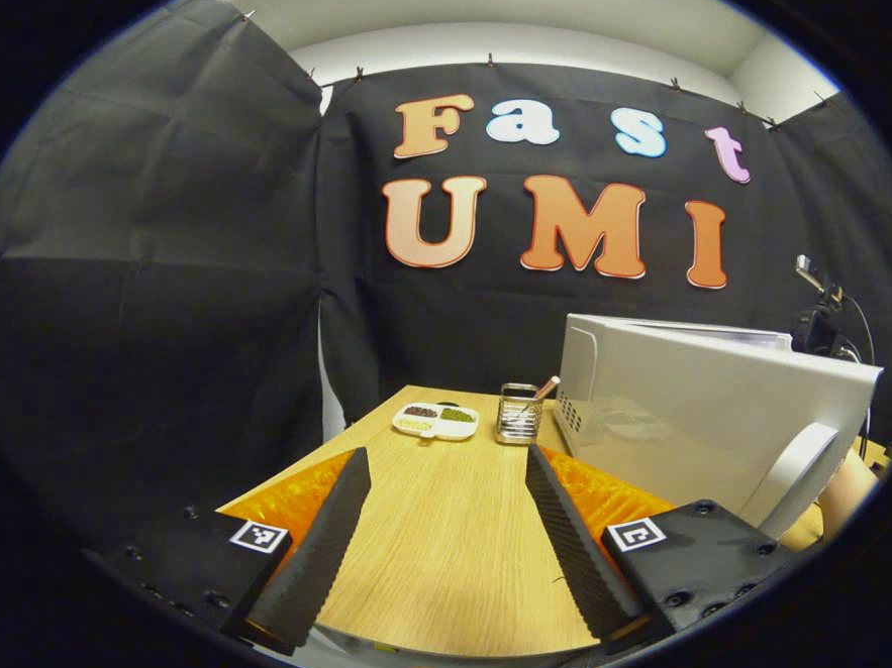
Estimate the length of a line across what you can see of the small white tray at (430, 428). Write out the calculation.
Physical size ≈ 14.9 cm
Edges: (393, 418), (477, 424)
Apparent size = √((477 − 393)² + (424 − 418)²) = 84 px
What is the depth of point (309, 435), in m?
0.92
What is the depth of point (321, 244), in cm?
103.1
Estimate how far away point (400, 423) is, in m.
0.52
